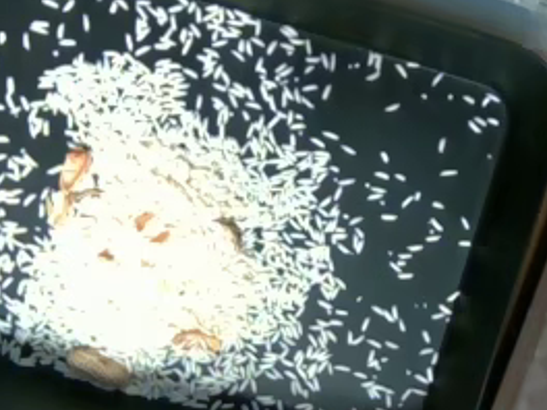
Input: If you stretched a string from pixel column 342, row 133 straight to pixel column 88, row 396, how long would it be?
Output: 15.5 cm or so.
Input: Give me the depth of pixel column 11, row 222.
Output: I'd say 29.3 cm.
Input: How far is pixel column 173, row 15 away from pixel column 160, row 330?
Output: 13.1 cm or so.
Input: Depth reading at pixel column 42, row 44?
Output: The depth is 28.7 cm.
